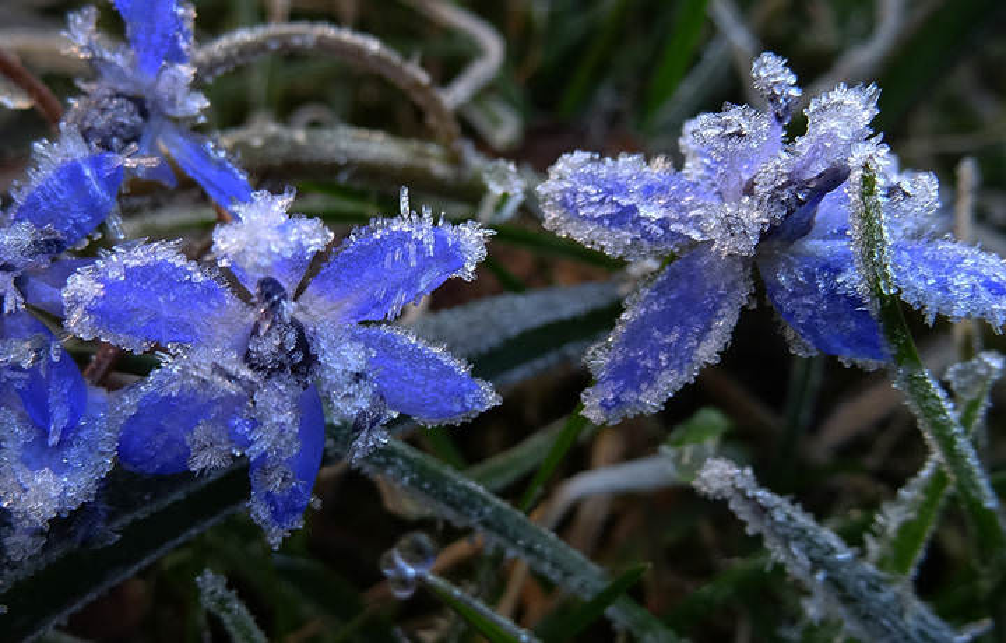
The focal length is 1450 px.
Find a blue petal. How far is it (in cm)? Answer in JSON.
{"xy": [391, 267], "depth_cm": 8.8}
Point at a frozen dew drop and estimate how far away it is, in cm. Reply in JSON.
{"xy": [408, 562], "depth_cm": 11.2}
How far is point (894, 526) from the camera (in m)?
0.116
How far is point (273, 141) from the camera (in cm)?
13.8
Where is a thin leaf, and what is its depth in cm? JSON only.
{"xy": [555, 456], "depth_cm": 11.0}
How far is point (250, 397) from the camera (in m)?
0.087
